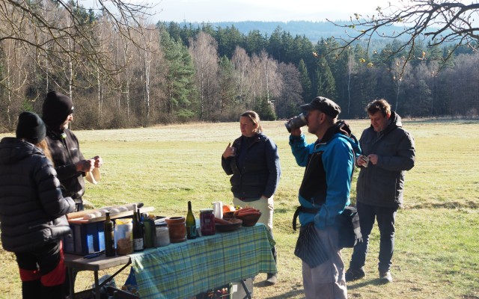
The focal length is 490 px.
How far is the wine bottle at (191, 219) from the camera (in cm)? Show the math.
Edge pixels: (188, 200), (192, 239)
Real size ≈ 33.3 cm
Size in the image = √((192 - 188)² + (239 - 200)²) = 39 px
Distance = focal length × real size / size in the image = 490 × 33.3 / 39 = 418.4 cm
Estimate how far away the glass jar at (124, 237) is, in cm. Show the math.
Edge pixels: (123, 219), (123, 255)
Real size ≈ 27.3 cm
Size in the image = 255 - 219 = 36 px
Distance = focal length × real size / size in the image = 490 × 27.3 / 36 = 371.6 cm
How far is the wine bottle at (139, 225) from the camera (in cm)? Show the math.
Edge pixels: (137, 205), (138, 251)
Real size ≈ 36.8 cm
Size in the image = √((138 - 137)² + (251 - 205)²) = 46 px
Distance = focal length × real size / size in the image = 490 × 36.8 / 46 = 392.0 cm
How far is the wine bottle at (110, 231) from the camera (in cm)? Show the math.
Edge pixels: (108, 212), (110, 257)
Real size ≈ 34.0 cm
Size in the image = √((110 - 108)² + (257 - 212)²) = 45 px
Distance = focal length × real size / size in the image = 490 × 34.0 / 45 = 370.2 cm
